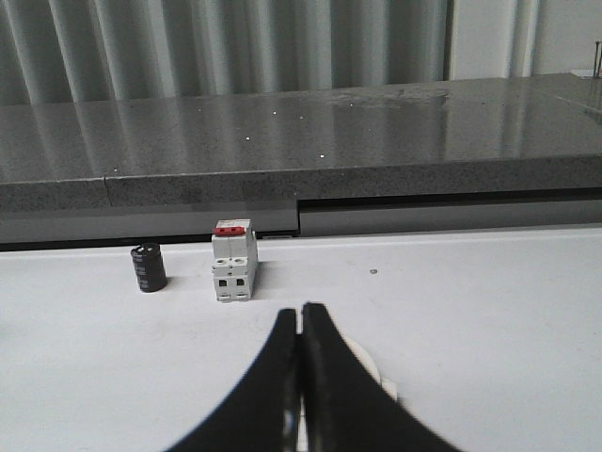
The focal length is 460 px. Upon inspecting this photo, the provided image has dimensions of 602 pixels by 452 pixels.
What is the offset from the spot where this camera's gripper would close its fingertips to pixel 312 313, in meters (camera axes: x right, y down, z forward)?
(0.000, -0.009, -0.008)

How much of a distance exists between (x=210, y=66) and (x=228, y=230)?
680 millimetres

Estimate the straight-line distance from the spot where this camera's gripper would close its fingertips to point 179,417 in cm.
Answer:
27.4

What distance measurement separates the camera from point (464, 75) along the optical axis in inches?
40.81

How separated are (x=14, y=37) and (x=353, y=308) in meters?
0.980

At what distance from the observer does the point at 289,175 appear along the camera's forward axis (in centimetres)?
55.0

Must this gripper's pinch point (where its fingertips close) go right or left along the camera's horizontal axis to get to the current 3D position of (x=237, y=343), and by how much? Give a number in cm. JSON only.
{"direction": "left", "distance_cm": 5.7}

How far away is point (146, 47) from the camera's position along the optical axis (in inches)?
40.69

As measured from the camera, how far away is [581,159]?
1.728 feet

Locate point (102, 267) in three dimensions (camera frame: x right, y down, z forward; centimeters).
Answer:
(-23.8, 6.4, 56.7)

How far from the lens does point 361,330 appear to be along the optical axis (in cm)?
42.3

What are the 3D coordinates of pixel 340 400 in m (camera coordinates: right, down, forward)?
(0.007, 0.029, 0.073)

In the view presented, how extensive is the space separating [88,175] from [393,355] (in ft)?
1.378

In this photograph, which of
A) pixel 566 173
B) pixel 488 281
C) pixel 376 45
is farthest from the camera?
pixel 376 45

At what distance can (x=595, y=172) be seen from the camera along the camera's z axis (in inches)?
20.99

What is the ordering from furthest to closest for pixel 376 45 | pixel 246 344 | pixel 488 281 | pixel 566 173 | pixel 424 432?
pixel 376 45 → pixel 566 173 → pixel 488 281 → pixel 246 344 → pixel 424 432

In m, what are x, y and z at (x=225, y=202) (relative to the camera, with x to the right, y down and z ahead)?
(-0.091, -0.015, 0.578)

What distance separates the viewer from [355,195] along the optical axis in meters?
0.556

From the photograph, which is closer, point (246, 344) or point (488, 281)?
point (246, 344)

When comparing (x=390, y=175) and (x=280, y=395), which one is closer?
(x=280, y=395)

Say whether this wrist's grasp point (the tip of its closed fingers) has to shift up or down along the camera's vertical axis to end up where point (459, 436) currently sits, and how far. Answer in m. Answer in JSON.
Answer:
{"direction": "down", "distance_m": 0.117}

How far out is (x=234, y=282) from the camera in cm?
46.7

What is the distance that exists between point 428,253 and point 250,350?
0.245 m

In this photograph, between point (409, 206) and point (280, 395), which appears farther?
point (409, 206)

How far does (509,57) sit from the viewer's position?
1.013 m

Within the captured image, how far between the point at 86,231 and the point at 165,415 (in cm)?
34.7

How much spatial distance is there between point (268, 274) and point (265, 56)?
0.635m
